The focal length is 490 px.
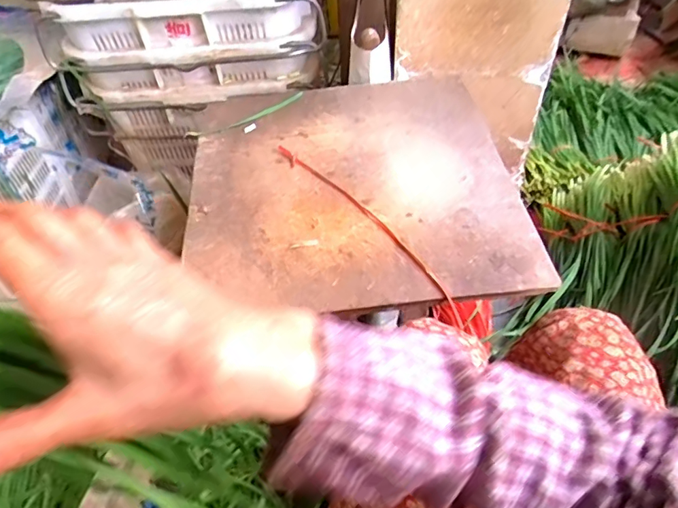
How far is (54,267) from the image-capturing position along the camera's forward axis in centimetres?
19.9

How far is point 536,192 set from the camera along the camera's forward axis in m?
1.095

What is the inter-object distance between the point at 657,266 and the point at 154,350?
0.856m

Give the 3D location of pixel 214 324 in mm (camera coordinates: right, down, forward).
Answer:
(-51, 29, 202)

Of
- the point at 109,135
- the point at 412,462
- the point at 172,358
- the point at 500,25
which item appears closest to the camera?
the point at 172,358

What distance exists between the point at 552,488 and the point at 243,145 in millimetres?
615

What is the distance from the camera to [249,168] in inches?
26.69

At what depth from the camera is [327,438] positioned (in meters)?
0.208

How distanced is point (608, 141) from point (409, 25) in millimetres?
663

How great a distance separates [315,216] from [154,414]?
444 millimetres

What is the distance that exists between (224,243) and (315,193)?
13.7 centimetres

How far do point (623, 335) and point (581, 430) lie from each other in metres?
0.316

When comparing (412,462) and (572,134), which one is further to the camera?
(572,134)

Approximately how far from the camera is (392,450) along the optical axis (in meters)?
0.211

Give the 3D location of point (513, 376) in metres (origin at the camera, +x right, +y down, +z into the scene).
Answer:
(0.095, 0.067, 0.269)

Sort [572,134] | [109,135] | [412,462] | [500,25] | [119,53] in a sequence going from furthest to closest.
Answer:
[572,134]
[109,135]
[119,53]
[500,25]
[412,462]

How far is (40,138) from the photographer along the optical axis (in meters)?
0.997

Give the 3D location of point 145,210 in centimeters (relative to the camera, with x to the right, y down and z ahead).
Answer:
(-34.1, -7.7, 86.3)

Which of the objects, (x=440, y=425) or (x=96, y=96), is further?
(x=96, y=96)

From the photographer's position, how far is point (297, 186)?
65.8 cm

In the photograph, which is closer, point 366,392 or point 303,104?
point 366,392

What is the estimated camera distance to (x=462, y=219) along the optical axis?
0.612m

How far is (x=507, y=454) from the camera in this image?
0.786 feet
